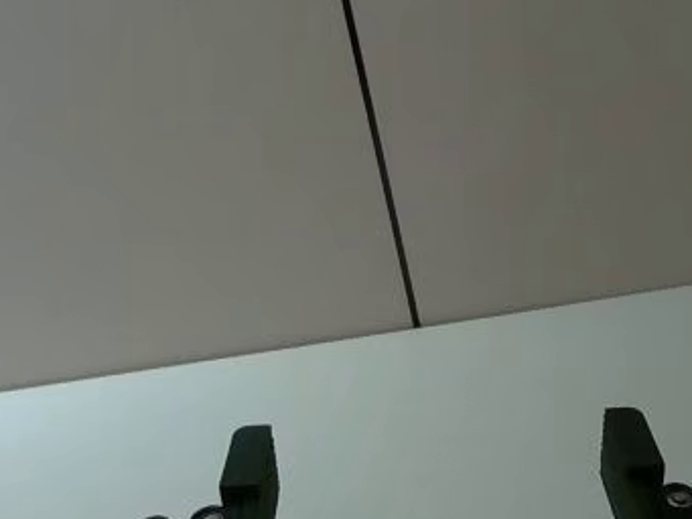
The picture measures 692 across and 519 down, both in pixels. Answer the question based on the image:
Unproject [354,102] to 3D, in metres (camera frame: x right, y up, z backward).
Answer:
(0.005, 0.088, -0.442)

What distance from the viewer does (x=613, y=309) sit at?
1.561 ft

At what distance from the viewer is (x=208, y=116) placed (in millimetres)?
454

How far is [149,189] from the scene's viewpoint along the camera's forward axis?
18.89 inches

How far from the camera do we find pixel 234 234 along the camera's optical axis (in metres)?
0.492

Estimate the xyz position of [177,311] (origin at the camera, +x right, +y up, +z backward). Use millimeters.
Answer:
(-106, -32, -522)

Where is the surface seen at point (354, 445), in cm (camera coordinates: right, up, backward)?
(0.5, -9.7, -43.0)

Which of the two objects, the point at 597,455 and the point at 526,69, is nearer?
the point at 597,455

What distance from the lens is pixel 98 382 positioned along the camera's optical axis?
1.745 ft

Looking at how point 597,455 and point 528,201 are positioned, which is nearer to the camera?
point 597,455

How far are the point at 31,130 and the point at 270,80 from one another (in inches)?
5.57

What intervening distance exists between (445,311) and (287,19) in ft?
0.679

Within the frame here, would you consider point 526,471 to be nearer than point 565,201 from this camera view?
Yes

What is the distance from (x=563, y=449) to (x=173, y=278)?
257mm

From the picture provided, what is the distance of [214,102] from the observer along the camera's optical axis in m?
0.449

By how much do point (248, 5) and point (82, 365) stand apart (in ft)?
0.879

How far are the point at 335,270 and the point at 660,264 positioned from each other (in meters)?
0.203

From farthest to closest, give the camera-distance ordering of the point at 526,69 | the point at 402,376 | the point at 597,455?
the point at 402,376
the point at 526,69
the point at 597,455

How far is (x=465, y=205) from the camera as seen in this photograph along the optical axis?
1.551ft

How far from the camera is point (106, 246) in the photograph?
0.500m

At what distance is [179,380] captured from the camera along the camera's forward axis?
51.5 centimetres

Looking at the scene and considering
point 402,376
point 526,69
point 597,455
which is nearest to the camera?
point 597,455

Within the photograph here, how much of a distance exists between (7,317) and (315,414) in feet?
0.710
